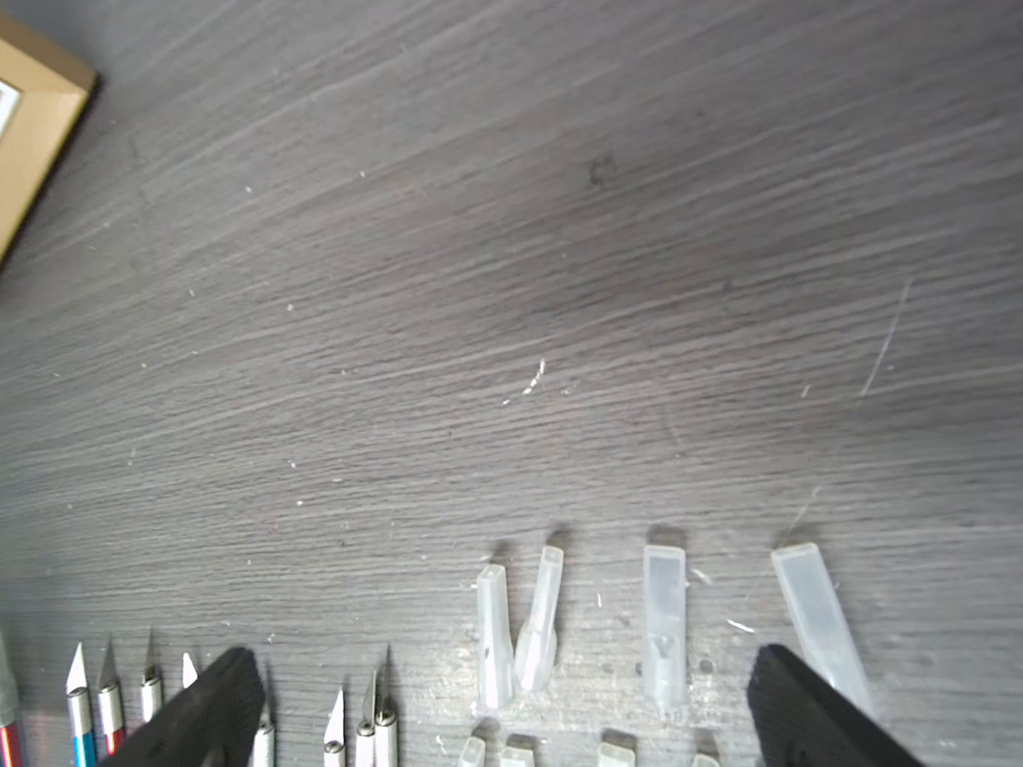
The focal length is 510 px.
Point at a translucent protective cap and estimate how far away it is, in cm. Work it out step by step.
Location: (537, 633)
Endpoints: (531, 692), (544, 547)
Span in pixels = √((544 - 531)² + (692 - 547)²) = 146 px
True span ≈ 4.8 cm
Depth = focal length × true span / span in pixels = 510 × 4.8 / 146 = 16.8 cm
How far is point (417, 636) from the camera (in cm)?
19.1
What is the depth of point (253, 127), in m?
0.199
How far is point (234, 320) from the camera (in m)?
0.212
